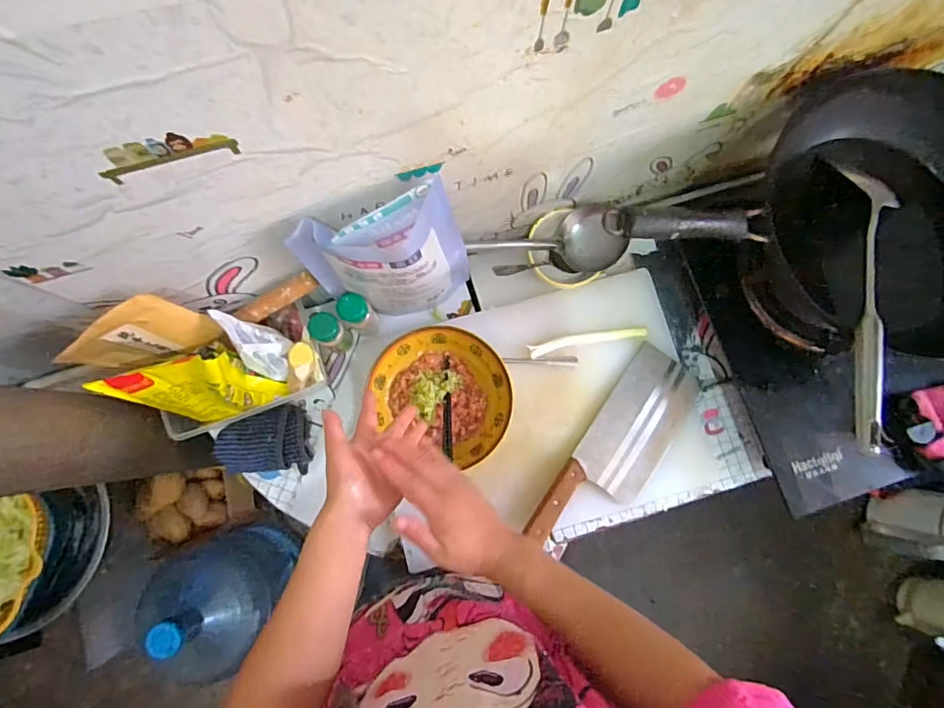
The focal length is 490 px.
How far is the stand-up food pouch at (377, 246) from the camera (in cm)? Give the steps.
Edges: (293, 254), (450, 202)
Physical span ≈ 19.7 cm
Apparent span = √((450 - 293)² + (254 - 202)²) = 165 px
Depth = focal length × physical span / apparent span = 490 × 19.7 / 165 = 58.5 cm
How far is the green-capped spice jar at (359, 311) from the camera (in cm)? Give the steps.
Edges: (340, 296), (375, 333)
Physical span ≈ 7.0 cm
Apparent span = √((375 - 340)² + (333 - 296)²) = 51 px
Depth = focal length × physical span / apparent span = 490 × 7.0 / 51 = 67.3 cm
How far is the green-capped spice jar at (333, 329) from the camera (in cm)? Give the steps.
Edges: (308, 316), (350, 347)
Physical span ≈ 7.0 cm
Apparent span = √((350 - 308)² + (347 - 316)²) = 52 px
Depth = focal length × physical span / apparent span = 490 × 7.0 / 52 = 66.0 cm
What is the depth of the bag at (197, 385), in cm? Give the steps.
Edges: (89, 391), (286, 382)
Physical span ≈ 23.4 cm
Apparent span = √((286 - 89)² + (391 - 382)²) = 197 px
Depth = focal length × physical span / apparent span = 490 × 23.4 / 197 = 58.2 cm
